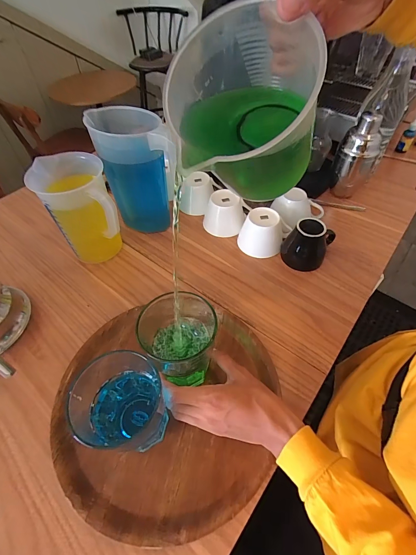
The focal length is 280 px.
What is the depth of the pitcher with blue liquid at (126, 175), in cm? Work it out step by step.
Opposite edges: (116, 105), (166, 230)
True span ≈ 26.2 cm
Apparent span = √((166 − 116)² + (230 − 105)²) = 135 px
Depth = focal length × true span ÷ apparent span = 280 × 26.2 ÷ 135 = 54.3 cm
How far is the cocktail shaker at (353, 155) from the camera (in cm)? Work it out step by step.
Opposite edges: (370, 112), (343, 198)
True span ≈ 19.7 cm
Apparent span = √((370 − 343)² + (198 − 112)²) = 90 px
Depth = focal length × true span ÷ apparent span = 280 × 19.7 ÷ 90 = 61.3 cm
